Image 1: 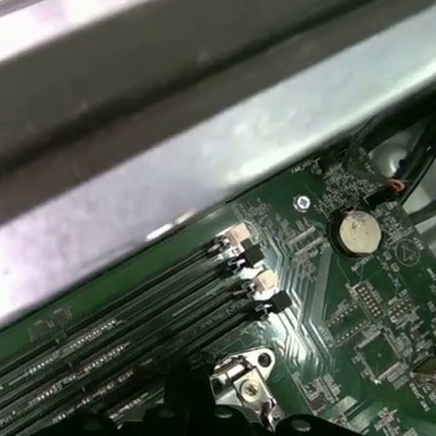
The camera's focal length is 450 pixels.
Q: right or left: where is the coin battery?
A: right
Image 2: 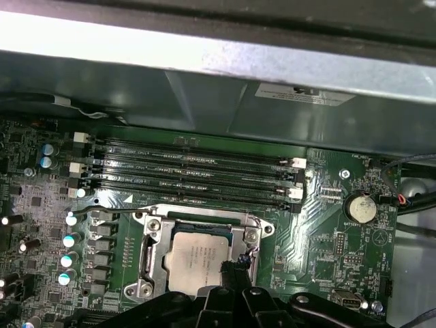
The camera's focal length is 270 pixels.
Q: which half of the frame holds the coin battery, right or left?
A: right
